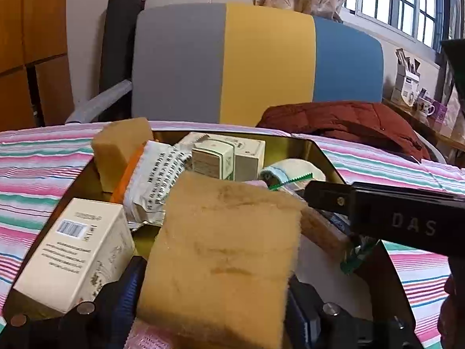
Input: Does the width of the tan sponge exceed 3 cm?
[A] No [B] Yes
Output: [B]
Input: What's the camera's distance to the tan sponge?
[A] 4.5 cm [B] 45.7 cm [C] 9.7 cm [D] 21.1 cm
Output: [C]
